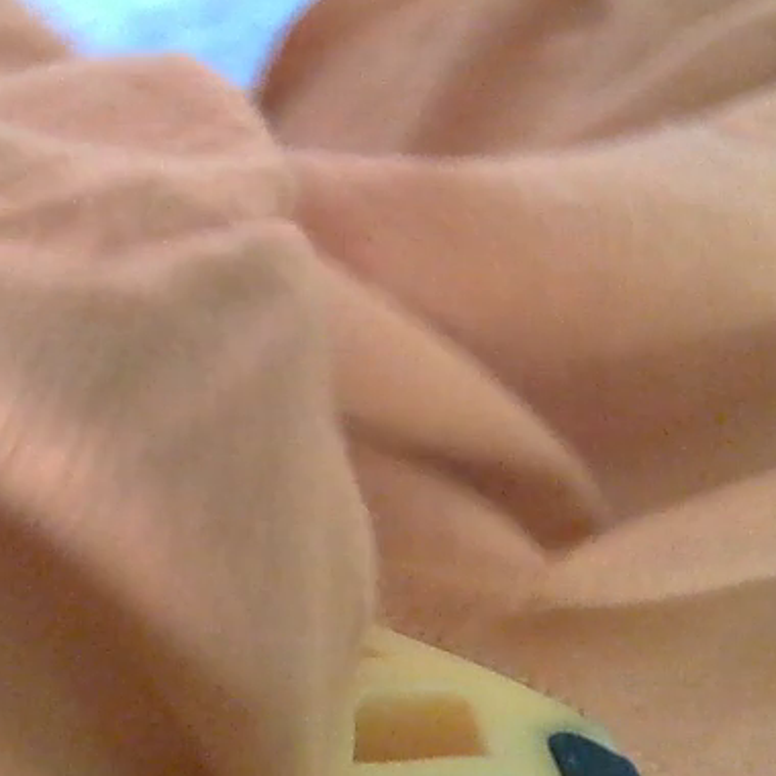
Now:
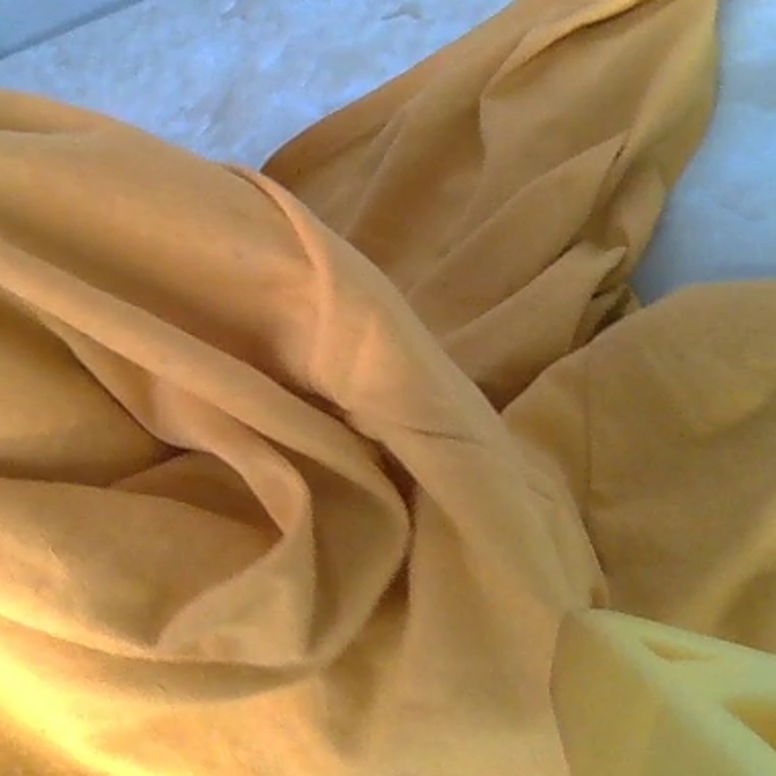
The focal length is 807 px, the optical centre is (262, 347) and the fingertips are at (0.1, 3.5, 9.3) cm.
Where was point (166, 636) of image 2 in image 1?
out of view
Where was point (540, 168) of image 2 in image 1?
[693, 15]
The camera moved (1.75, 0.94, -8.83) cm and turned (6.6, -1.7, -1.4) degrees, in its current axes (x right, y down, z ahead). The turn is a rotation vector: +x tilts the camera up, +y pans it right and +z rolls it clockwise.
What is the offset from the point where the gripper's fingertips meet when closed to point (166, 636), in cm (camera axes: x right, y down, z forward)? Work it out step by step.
In image 1: out of view, so can't triangulate
Estimated depth: about 14.6 cm
Right of the camera = (x - centre x) * depth / focal length = (166 - 262) * 14.6 / 807 = -1.7 cm
Down from the camera = (y - centre y) * depth / focal length = (636 - 347) * 14.6 / 807 = 5.2 cm
Offset = (right, down, depth) - fingertips = (-1.7, 5.2, 14.6) - (0.1, 3.5, 9.3) = (-1.8, 1.7, 5.3) cm
Would the fingertips close on that exact spot? no
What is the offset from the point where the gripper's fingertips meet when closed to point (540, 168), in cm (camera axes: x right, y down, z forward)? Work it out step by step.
In image 1: (693, 15)
Lens distortion: small
Without the rotation = (693, 15) rotated by (-6.6, 1.7, 1.4) degrees = (713, 125)
Parallax in x = 713 - 540 = 173 px
Pixels from centre = 713 - 262 = 451 px
Depth = (focal length * move right - pixels from centre * move ahead) / parallax = (807 * 1.75 - 451 * (-8.83)) / 173 = (1412.25 - (-3982.33)) / 173 = 5394.58 / 173 = 31.2 cm
Right of the camera = (x - centre x) * depth / focal length = (540 - 262) * 31.2 / 807 = 10.7 cm
Down from the camera = (y - centre y) * depth / focal length = (168 - 347) * 31.2 / 807 = -6.9 cm
Offset = (right, down, depth) - fingertips = (10.7, -6.9, 31.2) - (0.1, 3.5, 9.3) = (10.6, -10.4, 21.9) cm
Would the fingertips close on that exact spot? no
